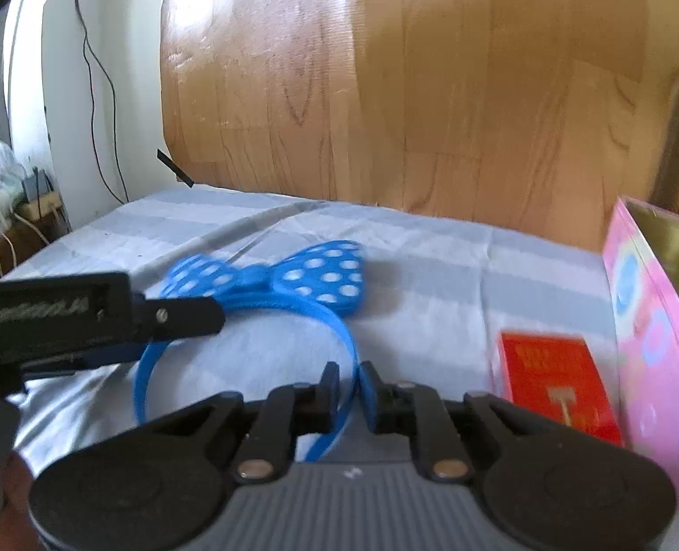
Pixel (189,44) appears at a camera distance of 14.5 in.
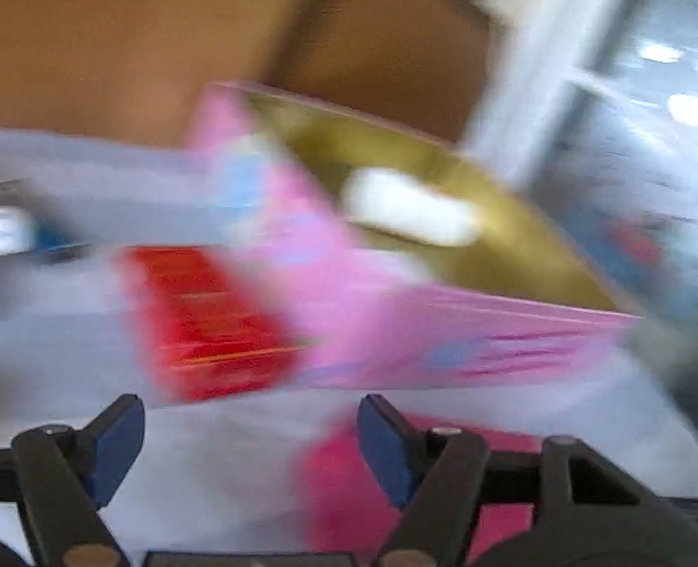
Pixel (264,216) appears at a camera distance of 12.7 in.
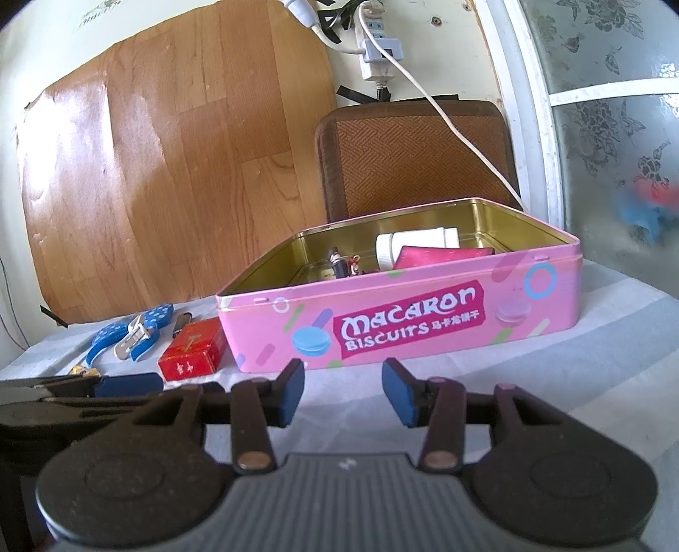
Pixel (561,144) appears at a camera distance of 17.0 in.
